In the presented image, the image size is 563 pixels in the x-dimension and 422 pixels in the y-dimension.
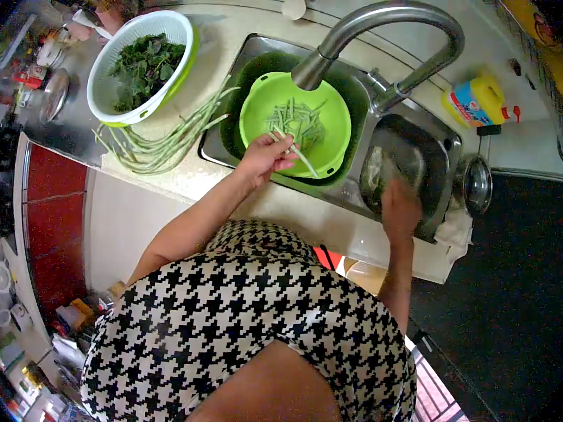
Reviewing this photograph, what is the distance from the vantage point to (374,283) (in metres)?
0.570

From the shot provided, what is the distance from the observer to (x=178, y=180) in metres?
0.487

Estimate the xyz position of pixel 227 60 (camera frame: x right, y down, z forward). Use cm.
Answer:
(-13.5, -38.8, 44.1)

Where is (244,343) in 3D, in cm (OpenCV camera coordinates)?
(-3.3, 12.1, 16.9)

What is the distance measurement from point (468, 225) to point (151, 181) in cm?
95.8

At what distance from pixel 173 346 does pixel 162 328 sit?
20 millimetres

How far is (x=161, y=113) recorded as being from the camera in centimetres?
46.1

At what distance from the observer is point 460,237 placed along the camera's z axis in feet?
1.710

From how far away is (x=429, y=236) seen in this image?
21.83 inches

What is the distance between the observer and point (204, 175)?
49.1 centimetres

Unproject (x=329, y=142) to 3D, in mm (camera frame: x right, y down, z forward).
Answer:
(157, -224, 664)

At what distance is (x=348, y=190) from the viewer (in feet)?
1.808

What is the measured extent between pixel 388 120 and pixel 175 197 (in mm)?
642

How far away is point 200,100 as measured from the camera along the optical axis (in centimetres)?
45.5

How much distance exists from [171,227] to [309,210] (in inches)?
12.29

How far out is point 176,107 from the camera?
46.5 centimetres
